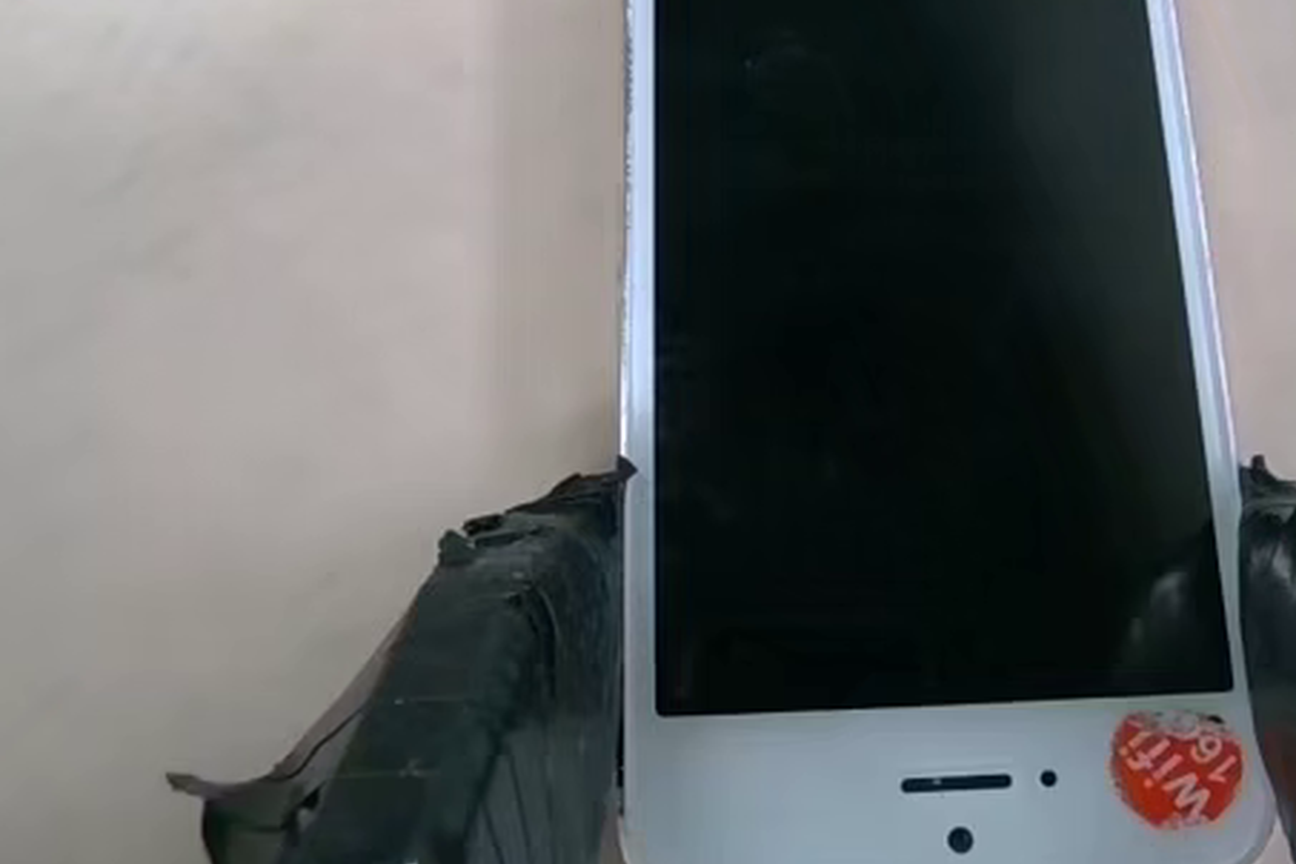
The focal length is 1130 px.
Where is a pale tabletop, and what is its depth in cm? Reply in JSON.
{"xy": [233, 118], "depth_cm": 11.8}
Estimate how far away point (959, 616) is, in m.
0.098
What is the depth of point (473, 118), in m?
0.119
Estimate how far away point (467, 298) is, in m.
0.114
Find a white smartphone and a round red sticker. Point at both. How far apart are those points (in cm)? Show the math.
White smartphone: pixel (922, 293), depth ≈ 10.5 cm
Round red sticker: pixel (1180, 768), depth ≈ 9.4 cm
Difference in the image plane ≈ 4.6 cm
Depth difference = 10.5 - 9.4 = 1.1 cm
Distance = √(difference in the image plane² + depth difference²) = √(4.6² + 1.1²) = 4.7 cm
